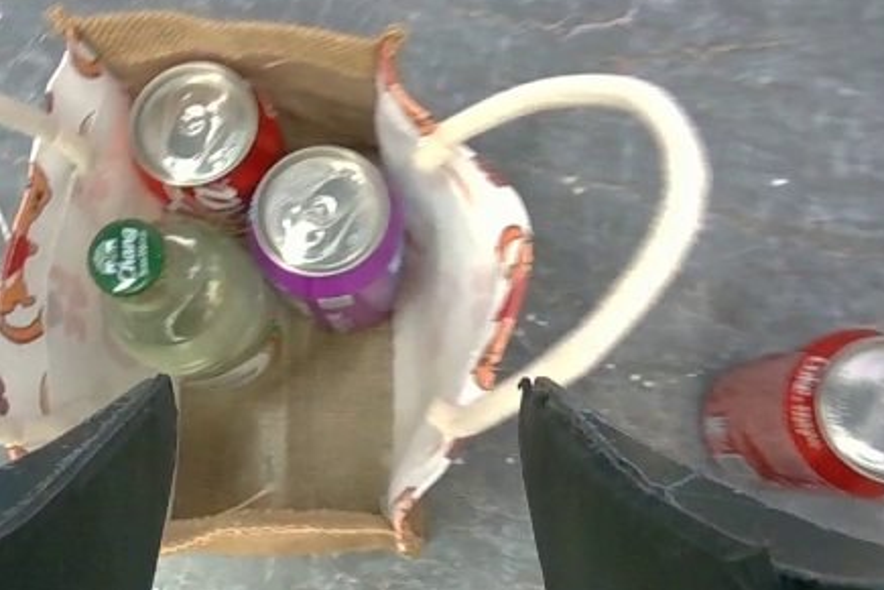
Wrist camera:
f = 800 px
Q1. What advance is still needed to bring the fingertips level with the red can at column 864, row 414?
A) 13.1 centimetres B) 24.5 centimetres C) 7.0 centimetres
A1. C

Q2. What side-to-side motion aligns the claw with the green-capped bottle?
A) right by 6.0 centimetres B) left by 6.0 centimetres
A2. B

Q3. Gripper needs to go left or right to reach the bag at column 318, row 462?
A) left B) right
A3. A

Q4. Is the red can at column 864, row 414 on the gripper's right or left side?
A) right B) left
A4. A

Q5. How far away is the purple can at column 326, row 239 from the hand's fingertips?
A) 27.9 centimetres B) 6.5 centimetres C) 17.1 centimetres D) 10.5 centimetres
A5. C

Q6. if the hand moves 6 centimetres straight ahead, does it still fall short of the bag
A) Yes B) No
A6. A

